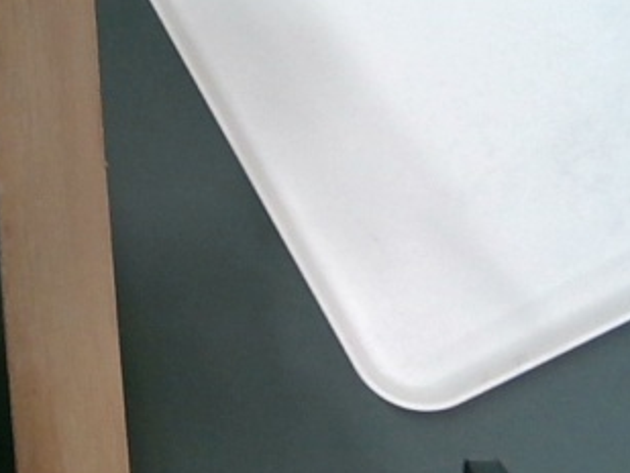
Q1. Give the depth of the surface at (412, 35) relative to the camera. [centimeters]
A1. Approximately 36.2 cm

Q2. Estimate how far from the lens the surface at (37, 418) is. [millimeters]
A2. Approximately 198 mm

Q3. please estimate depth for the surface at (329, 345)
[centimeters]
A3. Approximately 38.7 cm

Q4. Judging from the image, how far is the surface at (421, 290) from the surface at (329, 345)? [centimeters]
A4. Approximately 5.3 cm

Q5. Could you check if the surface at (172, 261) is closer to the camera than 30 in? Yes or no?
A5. Yes

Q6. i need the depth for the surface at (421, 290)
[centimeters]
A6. Approximately 37.0 cm

